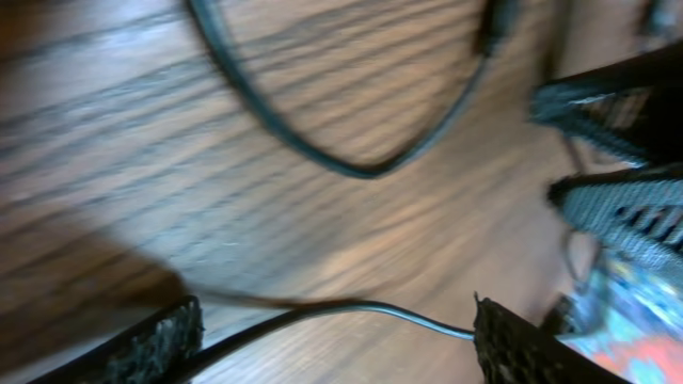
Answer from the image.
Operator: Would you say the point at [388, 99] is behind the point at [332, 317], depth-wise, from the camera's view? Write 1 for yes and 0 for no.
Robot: 0
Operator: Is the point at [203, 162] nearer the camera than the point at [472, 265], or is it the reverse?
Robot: the point at [203, 162]
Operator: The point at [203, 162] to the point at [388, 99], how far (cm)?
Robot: 6.5 cm
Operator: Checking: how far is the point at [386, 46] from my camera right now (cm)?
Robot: 10.8 cm
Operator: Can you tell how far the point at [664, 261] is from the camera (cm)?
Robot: 11.4 cm
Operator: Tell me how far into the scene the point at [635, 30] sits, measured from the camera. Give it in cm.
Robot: 26.4 cm
